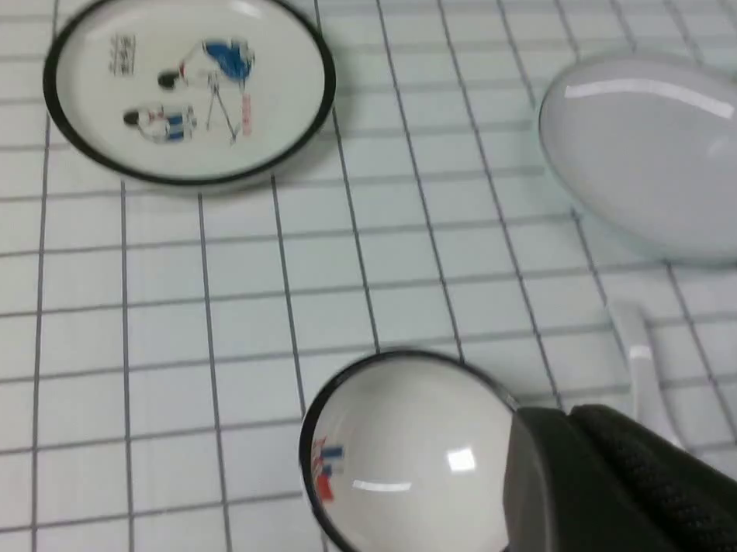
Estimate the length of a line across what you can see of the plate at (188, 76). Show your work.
Real size ≈ 18.4 cm
Opposite edges: (44, 90), (334, 90)
Size in pixels = 334 - 44 = 290 px
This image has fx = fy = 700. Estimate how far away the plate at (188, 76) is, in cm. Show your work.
Distance = focal length × real size / size in pixels = 700 × 18.4 / 290 = 44.4 cm
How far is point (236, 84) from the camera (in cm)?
47.9
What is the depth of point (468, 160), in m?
0.470
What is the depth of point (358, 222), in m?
0.441
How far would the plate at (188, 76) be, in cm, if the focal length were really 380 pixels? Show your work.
Distance = focal length × real size / size in pixels = 380 × 18.4 / 290 = 24.1 cm
